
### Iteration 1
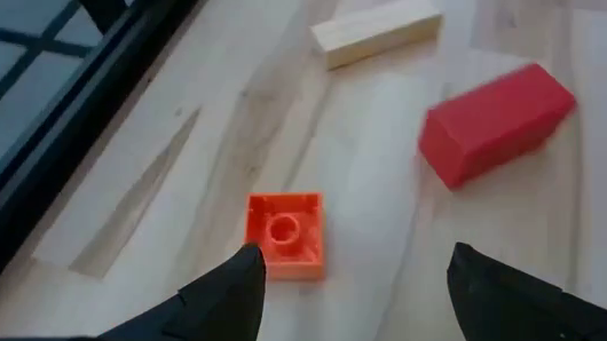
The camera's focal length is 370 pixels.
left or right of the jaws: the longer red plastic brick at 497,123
right

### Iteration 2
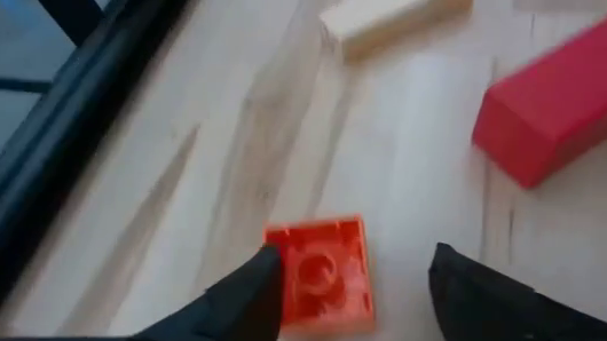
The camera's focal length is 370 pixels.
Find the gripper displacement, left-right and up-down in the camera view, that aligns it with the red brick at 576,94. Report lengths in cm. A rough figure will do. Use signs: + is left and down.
-7, -5
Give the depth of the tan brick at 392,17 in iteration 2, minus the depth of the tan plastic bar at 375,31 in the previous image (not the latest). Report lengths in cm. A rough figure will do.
-4

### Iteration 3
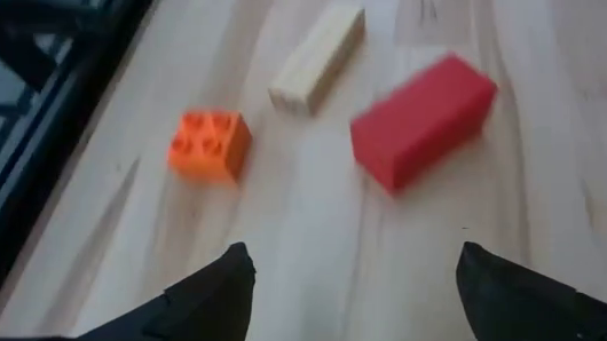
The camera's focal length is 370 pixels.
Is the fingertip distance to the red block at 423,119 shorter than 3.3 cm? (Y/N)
N.

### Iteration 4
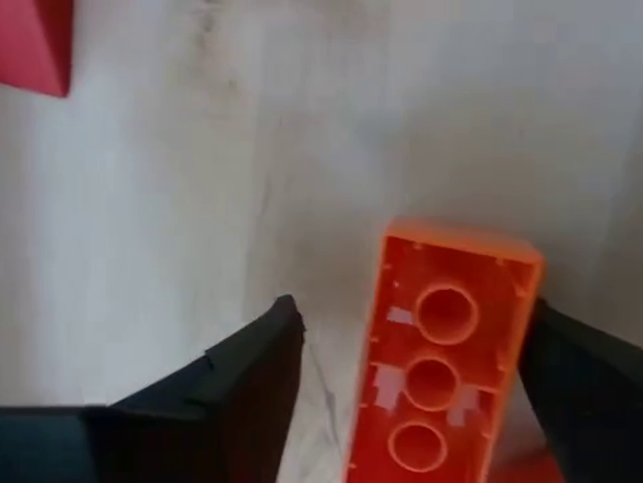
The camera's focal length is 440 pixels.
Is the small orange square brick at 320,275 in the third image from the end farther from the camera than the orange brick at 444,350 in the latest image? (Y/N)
Y.

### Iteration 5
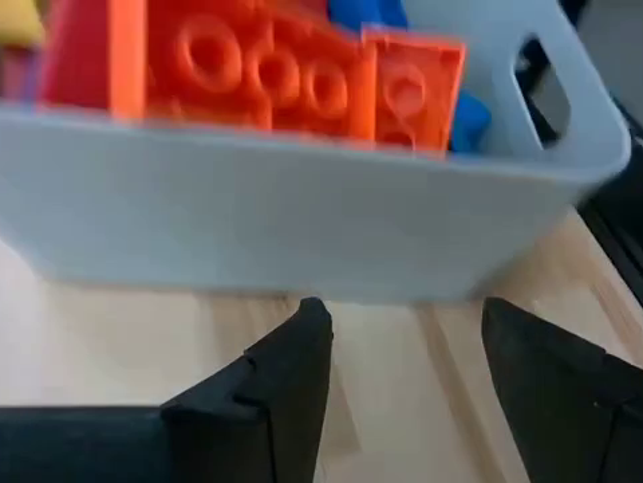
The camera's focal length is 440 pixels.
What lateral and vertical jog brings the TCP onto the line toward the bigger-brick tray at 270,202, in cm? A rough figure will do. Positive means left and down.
3, -3
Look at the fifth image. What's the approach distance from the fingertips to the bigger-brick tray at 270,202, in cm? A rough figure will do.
1
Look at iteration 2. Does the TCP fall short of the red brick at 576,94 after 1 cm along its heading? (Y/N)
Y.
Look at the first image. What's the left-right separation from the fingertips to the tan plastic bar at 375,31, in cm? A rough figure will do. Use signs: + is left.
-2
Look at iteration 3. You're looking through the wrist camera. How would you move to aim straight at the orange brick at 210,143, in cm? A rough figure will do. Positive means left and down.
6, -2
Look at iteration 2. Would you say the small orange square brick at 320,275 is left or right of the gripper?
left
